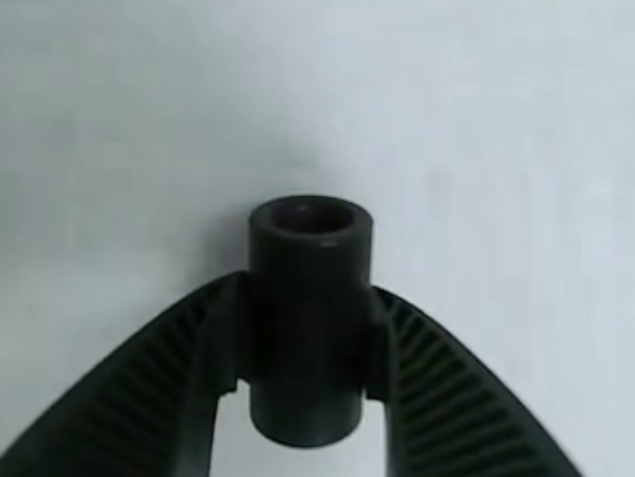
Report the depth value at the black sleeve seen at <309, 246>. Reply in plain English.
It's about 11.1 cm away.

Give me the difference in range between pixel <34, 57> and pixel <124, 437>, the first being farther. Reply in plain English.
That's about 2.5 cm.

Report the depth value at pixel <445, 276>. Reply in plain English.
It's roughly 13.0 cm from the lens.

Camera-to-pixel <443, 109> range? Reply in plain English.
I'd estimate 11.9 cm.

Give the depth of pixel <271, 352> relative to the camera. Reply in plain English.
12.1 cm or so.

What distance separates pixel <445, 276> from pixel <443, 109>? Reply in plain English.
About 3.0 cm, straight-line.

